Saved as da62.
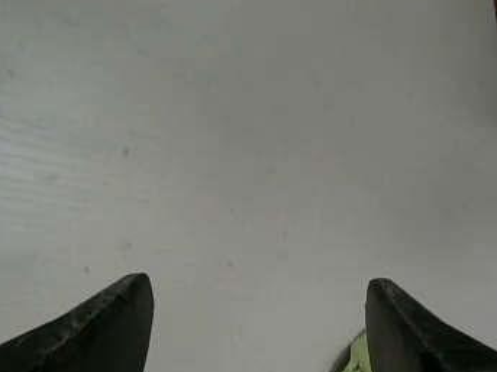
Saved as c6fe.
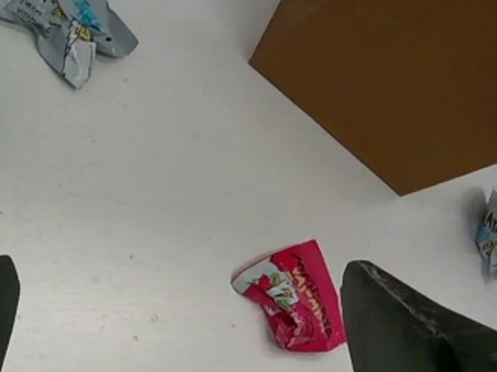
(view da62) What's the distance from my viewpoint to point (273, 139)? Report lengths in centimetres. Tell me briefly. 28.3 centimetres, roughly.
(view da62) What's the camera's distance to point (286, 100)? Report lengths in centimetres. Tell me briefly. 27.7 centimetres, roughly.
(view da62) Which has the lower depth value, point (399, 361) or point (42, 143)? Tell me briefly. Point (399, 361) is closer.
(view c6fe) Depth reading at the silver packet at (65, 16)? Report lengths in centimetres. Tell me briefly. Looks like 42.1 centimetres.
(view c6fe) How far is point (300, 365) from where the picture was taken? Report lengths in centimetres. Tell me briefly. It's roughly 46.9 centimetres from the lens.
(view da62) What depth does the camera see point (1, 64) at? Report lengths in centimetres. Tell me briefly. The camera is 19.5 centimetres from point (1, 64).
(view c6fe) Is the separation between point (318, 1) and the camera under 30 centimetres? Nope
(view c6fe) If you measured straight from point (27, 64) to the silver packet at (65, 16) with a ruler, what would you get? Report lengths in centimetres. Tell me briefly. About 4.6 centimetres.
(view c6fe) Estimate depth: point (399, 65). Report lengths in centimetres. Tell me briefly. Approximately 49.6 centimetres.
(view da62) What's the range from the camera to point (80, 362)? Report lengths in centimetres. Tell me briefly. Roughly 9.8 centimetres.
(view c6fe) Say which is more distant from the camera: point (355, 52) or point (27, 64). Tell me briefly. Farther: point (355, 52)
